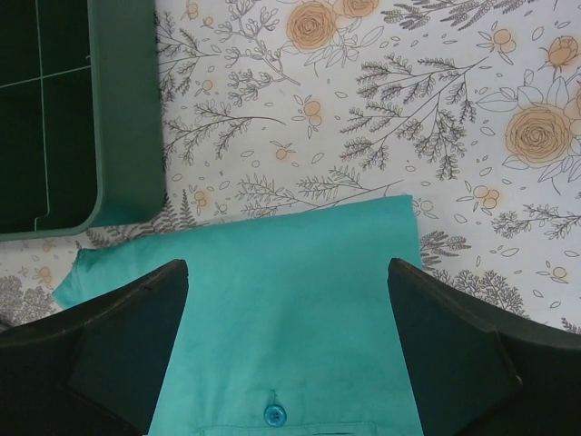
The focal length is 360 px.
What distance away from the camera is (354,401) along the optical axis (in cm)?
23.7

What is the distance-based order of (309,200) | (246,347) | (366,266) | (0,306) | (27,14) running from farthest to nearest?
(0,306) > (27,14) > (309,200) > (246,347) > (366,266)

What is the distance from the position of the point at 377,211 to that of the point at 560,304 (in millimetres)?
137

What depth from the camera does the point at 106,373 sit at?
0.085 meters

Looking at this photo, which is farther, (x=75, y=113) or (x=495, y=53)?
(x=75, y=113)

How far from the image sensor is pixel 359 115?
0.268 meters

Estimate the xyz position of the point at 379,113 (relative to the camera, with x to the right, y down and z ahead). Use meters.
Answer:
(0.065, -0.081, 0.264)

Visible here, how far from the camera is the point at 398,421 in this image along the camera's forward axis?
23.1 centimetres

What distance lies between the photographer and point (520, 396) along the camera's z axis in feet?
0.210

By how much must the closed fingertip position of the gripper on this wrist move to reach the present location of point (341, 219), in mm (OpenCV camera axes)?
(35, -21, 87)

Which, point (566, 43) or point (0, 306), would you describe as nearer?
point (566, 43)

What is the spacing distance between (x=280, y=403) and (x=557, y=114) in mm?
272

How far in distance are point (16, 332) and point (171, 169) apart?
0.249 m

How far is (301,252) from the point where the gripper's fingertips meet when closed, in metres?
0.090

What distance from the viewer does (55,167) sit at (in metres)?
0.263

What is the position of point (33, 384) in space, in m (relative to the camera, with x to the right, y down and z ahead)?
(-0.045, 0.028, 0.061)

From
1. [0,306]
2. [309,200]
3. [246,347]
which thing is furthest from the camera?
[0,306]

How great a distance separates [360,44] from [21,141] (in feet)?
0.950

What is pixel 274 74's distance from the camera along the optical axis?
28.5cm

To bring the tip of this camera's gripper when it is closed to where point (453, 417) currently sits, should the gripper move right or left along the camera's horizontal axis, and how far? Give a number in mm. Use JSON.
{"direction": "right", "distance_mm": 43}

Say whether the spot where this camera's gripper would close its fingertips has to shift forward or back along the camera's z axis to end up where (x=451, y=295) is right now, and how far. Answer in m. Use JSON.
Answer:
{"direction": "back", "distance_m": 0.047}

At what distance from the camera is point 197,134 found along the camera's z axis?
302 mm

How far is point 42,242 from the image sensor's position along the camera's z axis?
34.5 cm

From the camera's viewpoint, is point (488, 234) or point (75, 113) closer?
point (488, 234)

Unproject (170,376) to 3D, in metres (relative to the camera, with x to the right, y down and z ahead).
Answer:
(-0.092, 0.117, 0.269)

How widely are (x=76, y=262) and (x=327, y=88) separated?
9.75 inches

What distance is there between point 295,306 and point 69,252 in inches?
9.28
